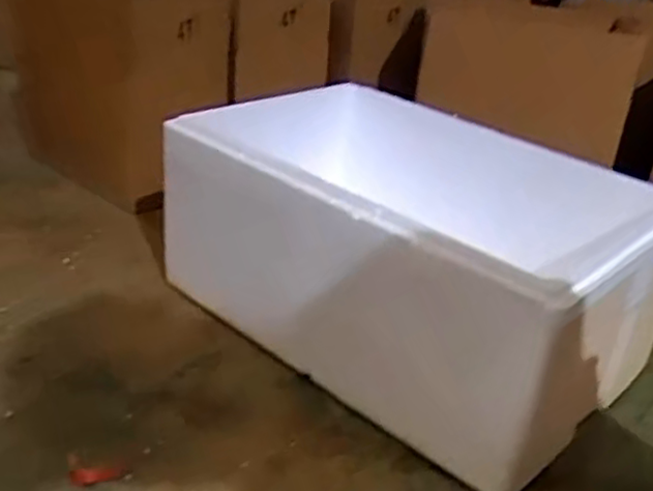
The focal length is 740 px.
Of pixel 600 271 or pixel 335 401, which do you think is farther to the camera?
pixel 335 401

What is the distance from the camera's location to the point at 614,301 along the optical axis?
68.0 centimetres

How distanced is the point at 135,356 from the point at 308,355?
0.660ft

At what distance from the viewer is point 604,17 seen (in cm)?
144.5

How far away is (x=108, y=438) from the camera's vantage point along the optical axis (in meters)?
0.721

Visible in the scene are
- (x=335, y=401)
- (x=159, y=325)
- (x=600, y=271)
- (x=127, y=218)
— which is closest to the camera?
(x=600, y=271)

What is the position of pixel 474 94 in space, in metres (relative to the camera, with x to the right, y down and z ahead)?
(0.275, -0.280, 1.358)

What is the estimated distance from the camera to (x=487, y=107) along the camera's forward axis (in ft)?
4.516

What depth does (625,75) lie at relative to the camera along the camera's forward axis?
1470mm

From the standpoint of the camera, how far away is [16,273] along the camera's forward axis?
3.173 feet

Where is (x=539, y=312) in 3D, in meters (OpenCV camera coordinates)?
(0.173, 0.054, 0.594)

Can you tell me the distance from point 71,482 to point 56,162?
2.563ft

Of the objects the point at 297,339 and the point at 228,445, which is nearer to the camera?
the point at 228,445

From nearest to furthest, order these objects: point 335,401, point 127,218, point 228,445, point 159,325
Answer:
point 228,445 → point 335,401 → point 159,325 → point 127,218

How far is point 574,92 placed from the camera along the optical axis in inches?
56.06

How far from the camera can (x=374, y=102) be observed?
1.040 m

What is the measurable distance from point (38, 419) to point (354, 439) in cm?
31.3

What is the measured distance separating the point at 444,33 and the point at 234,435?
0.836 meters

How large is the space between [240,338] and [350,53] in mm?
618

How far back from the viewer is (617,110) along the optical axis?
57.74 inches

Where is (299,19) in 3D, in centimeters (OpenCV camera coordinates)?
(-4.8, -40.5, 131.1)

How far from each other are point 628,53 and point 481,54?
34.4 centimetres

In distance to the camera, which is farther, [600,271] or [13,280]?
[13,280]
